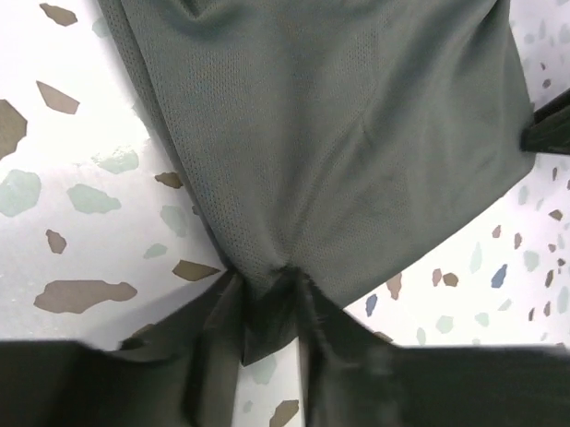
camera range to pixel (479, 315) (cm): 23
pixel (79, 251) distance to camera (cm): 13
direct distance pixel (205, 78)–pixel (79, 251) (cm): 8
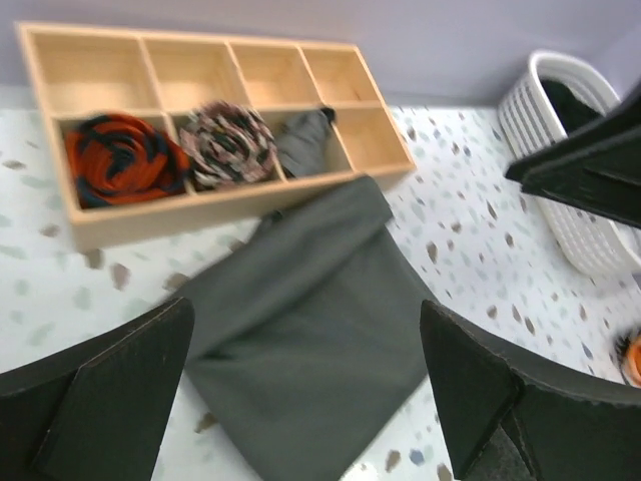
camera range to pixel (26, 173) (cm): 29
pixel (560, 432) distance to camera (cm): 6
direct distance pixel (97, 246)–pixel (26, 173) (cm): 8
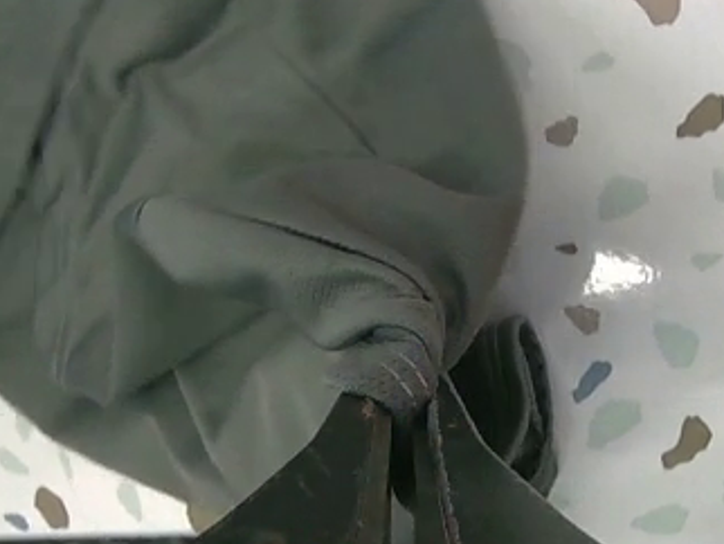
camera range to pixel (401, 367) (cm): 14
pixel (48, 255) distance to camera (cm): 31
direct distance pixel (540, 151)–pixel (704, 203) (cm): 5
